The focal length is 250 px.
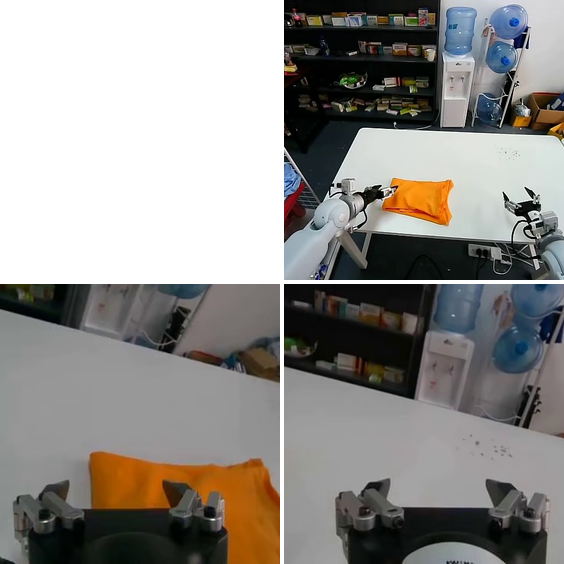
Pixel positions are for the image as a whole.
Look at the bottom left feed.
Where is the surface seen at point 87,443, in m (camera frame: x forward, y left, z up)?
(0.316, 0.067, -0.025)

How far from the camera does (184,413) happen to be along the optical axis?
47.5 centimetres

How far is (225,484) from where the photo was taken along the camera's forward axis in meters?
0.366

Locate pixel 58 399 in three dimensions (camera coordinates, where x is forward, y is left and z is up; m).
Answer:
(0.351, 0.119, 0.035)

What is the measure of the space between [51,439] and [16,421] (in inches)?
1.93

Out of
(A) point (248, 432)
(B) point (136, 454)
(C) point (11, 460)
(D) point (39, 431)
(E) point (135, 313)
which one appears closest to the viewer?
(C) point (11, 460)

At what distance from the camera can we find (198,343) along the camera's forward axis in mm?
2299

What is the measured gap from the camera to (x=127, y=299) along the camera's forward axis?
57.34 inches

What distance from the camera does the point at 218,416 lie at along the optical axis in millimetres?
521

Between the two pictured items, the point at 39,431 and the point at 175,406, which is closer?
the point at 39,431

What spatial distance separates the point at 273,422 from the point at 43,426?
20.66 inches

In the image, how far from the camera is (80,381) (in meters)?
0.410

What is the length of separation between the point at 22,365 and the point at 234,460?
0.376 m

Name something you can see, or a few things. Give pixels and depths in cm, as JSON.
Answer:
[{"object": "shirt", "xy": [249, 504], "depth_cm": 35.4}]

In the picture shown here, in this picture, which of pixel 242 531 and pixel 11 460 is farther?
pixel 242 531

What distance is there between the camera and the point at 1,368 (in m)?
0.348

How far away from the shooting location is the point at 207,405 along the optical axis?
0.535 meters

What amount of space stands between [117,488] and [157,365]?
375 mm
